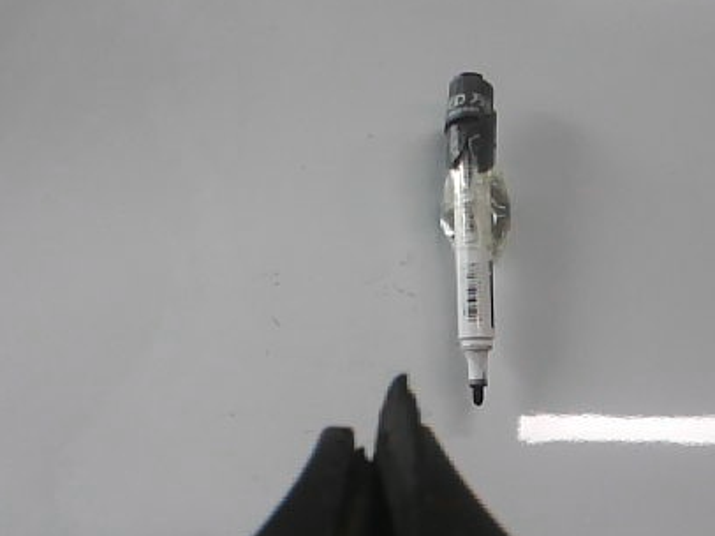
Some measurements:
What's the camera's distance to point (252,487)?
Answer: Approx. 35.7 cm.
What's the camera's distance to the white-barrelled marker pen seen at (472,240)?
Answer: Approx. 34.3 cm.
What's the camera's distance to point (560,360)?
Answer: Approx. 35.6 cm.
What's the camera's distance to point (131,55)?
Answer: Approx. 41.1 cm.
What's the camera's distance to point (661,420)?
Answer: Approx. 34.6 cm.
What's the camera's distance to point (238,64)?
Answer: Approx. 40.5 cm.
